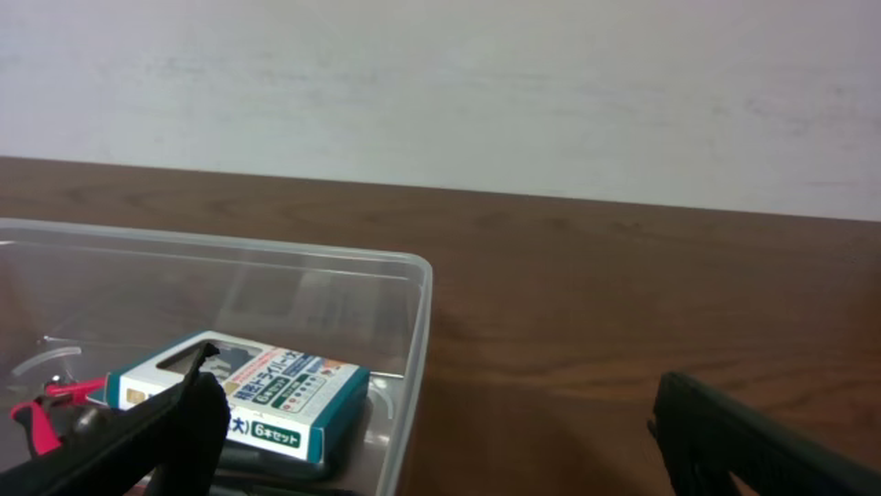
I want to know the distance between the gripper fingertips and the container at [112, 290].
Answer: 29.8 centimetres.
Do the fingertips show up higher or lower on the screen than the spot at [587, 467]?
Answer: Higher.
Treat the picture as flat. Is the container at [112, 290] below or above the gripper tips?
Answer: Above.
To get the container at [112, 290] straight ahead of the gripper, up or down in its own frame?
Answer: Down.
